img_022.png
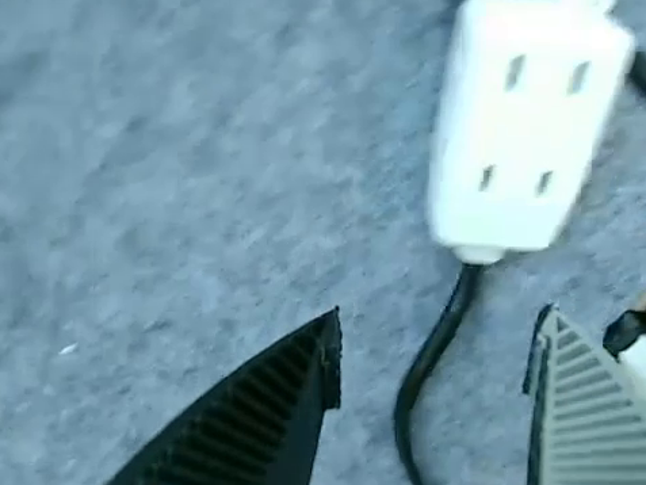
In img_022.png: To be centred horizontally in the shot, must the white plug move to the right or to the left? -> Left.
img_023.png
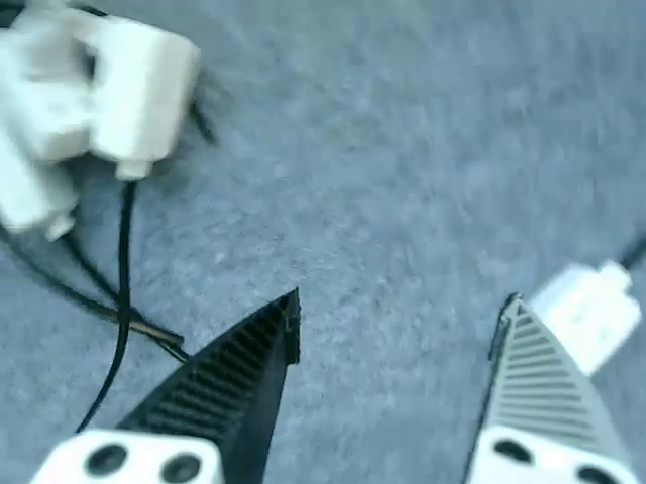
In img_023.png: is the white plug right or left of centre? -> Left.
